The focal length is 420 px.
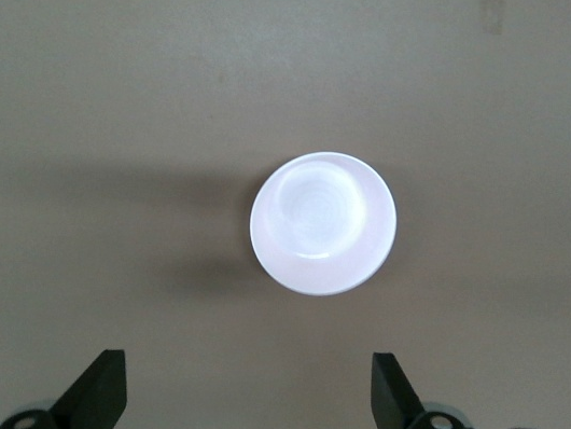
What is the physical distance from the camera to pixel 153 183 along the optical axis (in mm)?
362

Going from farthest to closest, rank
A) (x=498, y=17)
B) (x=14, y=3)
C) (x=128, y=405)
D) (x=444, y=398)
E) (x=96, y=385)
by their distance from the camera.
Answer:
1. (x=444, y=398)
2. (x=128, y=405)
3. (x=498, y=17)
4. (x=14, y=3)
5. (x=96, y=385)

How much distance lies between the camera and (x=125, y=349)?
15.83 inches

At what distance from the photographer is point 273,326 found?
1.348 ft

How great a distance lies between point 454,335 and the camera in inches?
17.03

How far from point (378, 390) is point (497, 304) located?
341 millimetres

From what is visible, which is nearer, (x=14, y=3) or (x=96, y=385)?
(x=96, y=385)

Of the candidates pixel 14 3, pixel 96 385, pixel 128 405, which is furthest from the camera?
pixel 128 405

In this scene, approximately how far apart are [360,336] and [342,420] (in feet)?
0.328

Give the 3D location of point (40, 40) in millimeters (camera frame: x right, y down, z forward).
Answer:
(-195, -139, 322)

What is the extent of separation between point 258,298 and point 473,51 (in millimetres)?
293

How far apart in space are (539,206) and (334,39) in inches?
9.92

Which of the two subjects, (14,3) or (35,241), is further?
(35,241)

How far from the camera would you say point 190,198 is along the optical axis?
14.52 inches

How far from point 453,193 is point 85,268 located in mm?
345

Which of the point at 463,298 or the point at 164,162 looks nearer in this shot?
the point at 164,162

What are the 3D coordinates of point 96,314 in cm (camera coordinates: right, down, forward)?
(-17.8, 9.3, 39.0)

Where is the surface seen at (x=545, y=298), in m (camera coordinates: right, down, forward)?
(0.265, 0.085, 0.431)

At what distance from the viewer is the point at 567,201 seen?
0.404 metres

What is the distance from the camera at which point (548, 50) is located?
1.191 ft

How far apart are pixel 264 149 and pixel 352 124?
0.080 metres

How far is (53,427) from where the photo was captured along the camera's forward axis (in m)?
0.103

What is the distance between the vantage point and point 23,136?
0.340 metres
